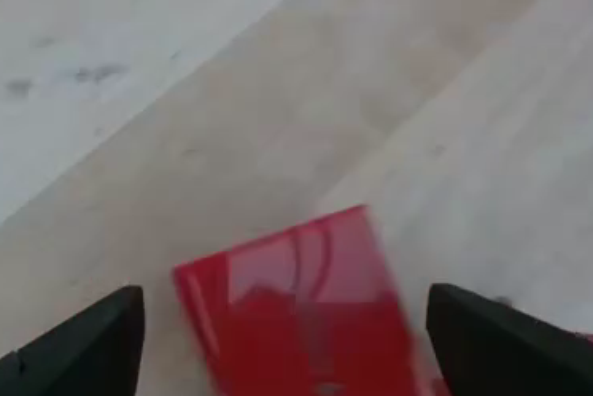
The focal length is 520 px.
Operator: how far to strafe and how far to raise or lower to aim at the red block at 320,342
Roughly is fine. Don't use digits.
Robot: seven millimetres right; six millimetres down
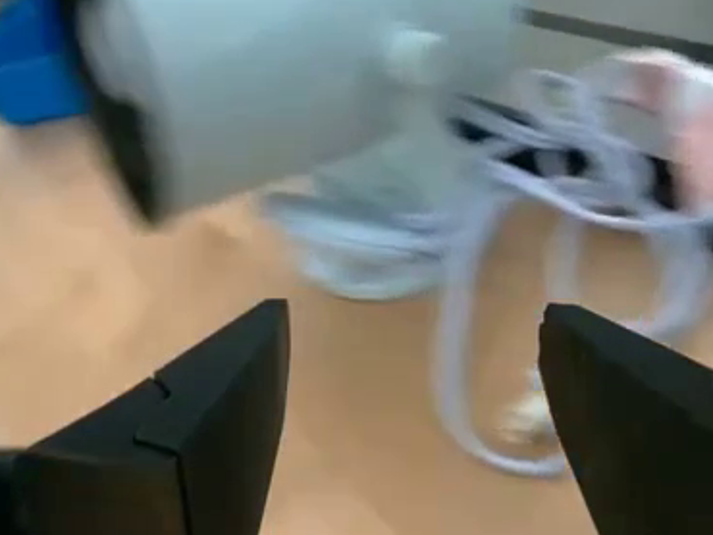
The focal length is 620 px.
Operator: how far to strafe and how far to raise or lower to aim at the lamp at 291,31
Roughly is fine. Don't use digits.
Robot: twenty-eight millimetres left; forty-three millimetres up
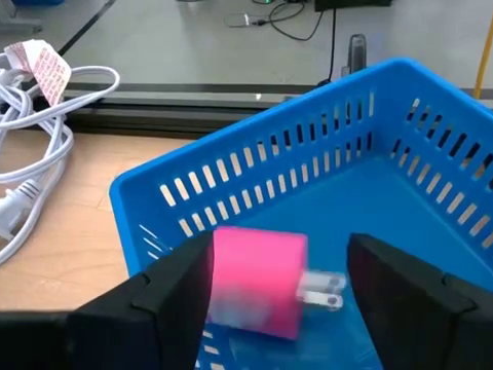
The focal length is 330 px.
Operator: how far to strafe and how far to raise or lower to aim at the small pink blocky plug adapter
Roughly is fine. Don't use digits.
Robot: six millimetres left; twenty millimetres down
